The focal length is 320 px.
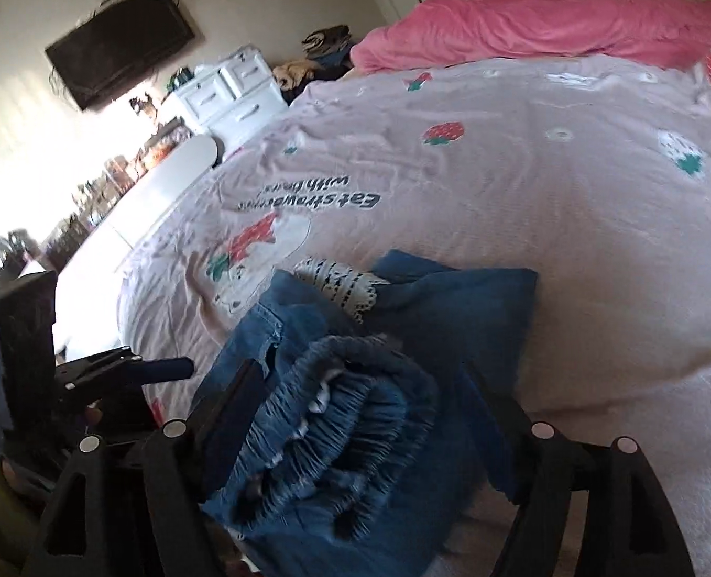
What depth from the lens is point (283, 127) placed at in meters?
0.682

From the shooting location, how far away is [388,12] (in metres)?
2.404

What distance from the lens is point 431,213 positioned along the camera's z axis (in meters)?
0.279

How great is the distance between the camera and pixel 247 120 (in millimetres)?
1400

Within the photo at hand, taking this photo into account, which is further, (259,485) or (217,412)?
(259,485)

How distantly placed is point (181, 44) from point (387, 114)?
1634mm

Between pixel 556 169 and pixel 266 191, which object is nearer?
pixel 556 169

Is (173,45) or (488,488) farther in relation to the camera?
(173,45)

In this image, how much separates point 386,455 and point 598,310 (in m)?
0.149

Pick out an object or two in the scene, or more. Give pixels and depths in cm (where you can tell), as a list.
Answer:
- wall screen (120, 44)
- white dresser (236, 91): 131.6 cm
- cluttered white desk (151, 184): 112.6 cm
- gathered elastic waistband (356, 388): 12.8 cm
- crumpled pink blanket (571, 17)

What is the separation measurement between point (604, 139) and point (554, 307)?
226mm

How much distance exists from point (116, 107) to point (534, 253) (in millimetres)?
1830

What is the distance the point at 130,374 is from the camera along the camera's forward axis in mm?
183

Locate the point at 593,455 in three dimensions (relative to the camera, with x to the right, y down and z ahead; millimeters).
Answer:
(65, 46, 61)

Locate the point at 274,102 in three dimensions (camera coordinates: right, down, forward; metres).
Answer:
(-0.436, -0.998, 1.482)

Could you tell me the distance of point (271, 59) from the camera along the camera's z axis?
1703mm

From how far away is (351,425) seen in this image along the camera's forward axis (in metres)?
0.125

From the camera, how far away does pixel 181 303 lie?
0.366 m
